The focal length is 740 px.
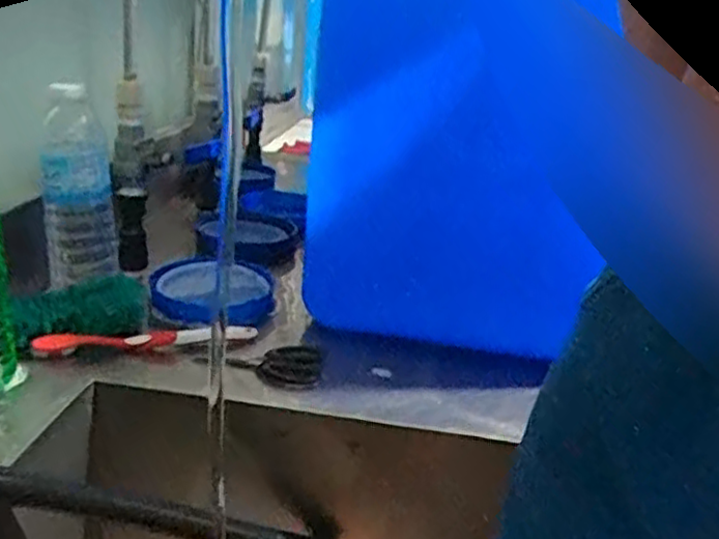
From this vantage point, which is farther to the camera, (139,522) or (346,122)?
(346,122)

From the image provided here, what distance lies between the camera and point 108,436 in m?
0.57

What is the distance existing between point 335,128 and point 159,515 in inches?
13.59

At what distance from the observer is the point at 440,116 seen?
0.63 m

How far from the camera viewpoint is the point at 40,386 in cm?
57.0

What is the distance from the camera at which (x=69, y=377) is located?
58.3cm

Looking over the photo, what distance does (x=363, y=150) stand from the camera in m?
0.64

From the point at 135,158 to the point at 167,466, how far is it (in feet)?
1.02

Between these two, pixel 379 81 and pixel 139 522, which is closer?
pixel 139 522

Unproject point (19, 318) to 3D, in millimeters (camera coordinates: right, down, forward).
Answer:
(-266, 39, 575)

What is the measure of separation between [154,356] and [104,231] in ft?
0.53

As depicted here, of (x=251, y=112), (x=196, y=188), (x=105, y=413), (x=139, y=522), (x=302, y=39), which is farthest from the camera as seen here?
(x=302, y=39)

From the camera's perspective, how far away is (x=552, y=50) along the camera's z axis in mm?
629

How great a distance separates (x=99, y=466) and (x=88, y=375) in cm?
7.2

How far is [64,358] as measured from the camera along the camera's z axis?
600mm

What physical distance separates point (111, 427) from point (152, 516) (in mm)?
92

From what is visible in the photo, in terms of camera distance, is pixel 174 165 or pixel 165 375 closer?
pixel 165 375

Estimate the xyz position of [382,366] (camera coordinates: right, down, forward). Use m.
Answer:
(0.020, 0.083, 0.628)

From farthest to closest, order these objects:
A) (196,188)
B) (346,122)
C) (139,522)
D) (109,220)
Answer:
(196,188) → (109,220) → (346,122) → (139,522)

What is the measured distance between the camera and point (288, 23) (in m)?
1.86

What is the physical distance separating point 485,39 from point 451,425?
0.33 m

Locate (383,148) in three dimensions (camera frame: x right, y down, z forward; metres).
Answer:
(0.021, -0.105, 0.640)

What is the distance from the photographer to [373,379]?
0.62 m
